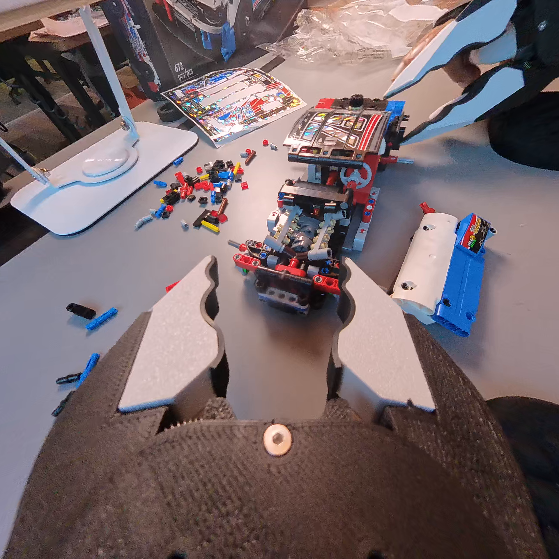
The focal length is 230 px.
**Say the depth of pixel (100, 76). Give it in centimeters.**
158 centimeters

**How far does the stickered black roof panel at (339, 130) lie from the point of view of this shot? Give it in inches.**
7 inches

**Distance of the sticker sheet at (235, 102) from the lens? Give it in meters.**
0.36 meters

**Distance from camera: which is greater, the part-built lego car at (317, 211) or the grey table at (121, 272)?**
the grey table

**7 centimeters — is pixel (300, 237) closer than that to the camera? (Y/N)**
N

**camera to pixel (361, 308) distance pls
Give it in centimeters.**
9 centimeters

